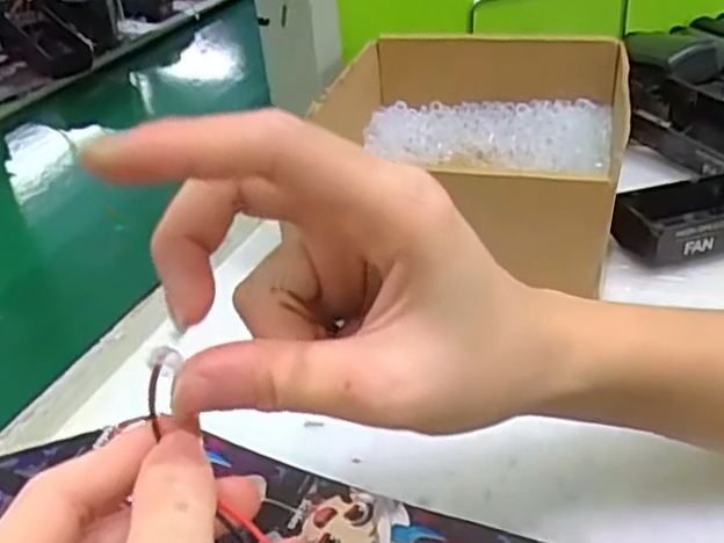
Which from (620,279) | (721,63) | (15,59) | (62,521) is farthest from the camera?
(15,59)

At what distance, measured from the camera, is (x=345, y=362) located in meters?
0.185

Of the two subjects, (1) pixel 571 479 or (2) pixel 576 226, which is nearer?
(1) pixel 571 479

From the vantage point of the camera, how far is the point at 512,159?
511mm

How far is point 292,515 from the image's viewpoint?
0.953 feet

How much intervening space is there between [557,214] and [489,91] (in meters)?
0.230

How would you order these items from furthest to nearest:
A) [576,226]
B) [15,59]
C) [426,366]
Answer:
[15,59] > [576,226] > [426,366]

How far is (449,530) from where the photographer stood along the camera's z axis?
27.9 centimetres

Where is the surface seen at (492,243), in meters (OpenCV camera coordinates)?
(0.063, -0.014, 0.374)

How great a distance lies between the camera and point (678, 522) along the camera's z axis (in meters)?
0.274

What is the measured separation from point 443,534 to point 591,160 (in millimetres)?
272

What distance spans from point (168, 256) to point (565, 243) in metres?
0.229

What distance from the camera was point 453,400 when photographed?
191 millimetres

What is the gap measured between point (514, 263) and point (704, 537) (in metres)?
0.152

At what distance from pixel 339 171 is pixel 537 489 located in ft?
0.553

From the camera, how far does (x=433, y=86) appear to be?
0.570 meters

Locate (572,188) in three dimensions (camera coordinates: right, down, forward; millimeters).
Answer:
(96, -38, 351)

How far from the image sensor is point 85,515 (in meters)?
0.172

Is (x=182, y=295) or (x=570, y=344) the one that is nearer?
(x=182, y=295)

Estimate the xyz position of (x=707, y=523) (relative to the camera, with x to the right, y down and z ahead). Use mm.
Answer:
(122, 89, 274)

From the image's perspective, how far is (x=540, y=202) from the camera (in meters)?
0.359

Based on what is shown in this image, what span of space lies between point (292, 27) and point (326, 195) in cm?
35.8

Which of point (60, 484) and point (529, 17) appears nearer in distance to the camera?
point (60, 484)
